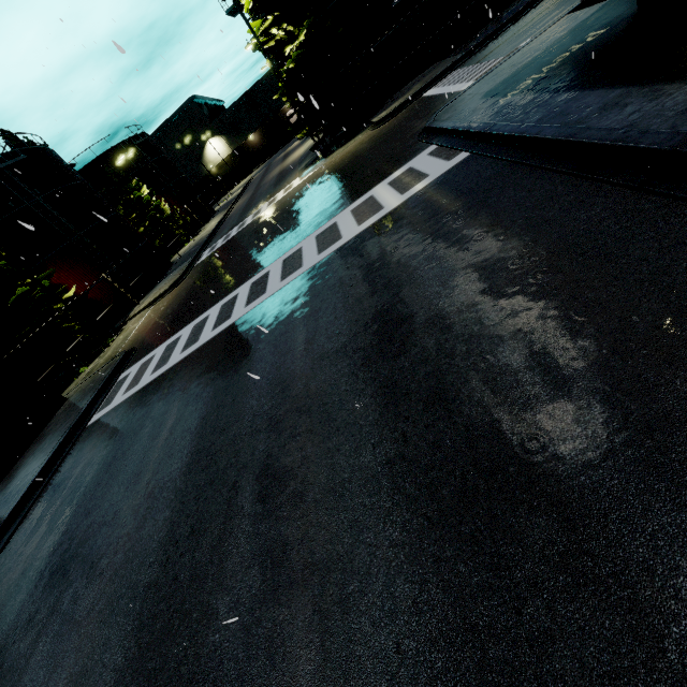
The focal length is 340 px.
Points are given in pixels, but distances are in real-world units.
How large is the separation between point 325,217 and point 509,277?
9.02 metres

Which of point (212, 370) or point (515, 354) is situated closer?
point (515, 354)

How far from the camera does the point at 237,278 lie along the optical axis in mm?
13812

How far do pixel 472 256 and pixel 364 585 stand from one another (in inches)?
183

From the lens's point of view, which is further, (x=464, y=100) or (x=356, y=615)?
(x=464, y=100)

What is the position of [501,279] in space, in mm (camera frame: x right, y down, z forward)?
(2143, -864, 4648)

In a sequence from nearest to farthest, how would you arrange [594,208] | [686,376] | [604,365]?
[686,376] < [604,365] < [594,208]

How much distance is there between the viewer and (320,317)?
7.08 metres

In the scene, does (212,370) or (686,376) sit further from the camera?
(212,370)

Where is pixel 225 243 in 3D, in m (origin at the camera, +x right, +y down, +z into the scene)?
(-7.83, -6.69, 22.89)

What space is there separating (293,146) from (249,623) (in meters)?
59.7

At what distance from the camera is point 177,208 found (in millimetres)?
41156

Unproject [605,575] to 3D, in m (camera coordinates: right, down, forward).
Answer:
(1.67, 1.48, 2.18)

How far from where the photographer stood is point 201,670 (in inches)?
131

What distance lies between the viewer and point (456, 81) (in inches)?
603

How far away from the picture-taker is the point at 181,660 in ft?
11.6

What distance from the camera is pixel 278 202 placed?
71.1ft

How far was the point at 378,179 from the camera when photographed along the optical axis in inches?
460

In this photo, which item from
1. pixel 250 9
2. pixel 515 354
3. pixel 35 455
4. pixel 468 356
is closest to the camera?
pixel 515 354

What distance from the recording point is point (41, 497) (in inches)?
374

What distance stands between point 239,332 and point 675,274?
8.49 m

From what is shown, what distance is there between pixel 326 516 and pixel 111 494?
19.3ft

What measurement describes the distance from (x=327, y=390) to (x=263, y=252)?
10576 mm
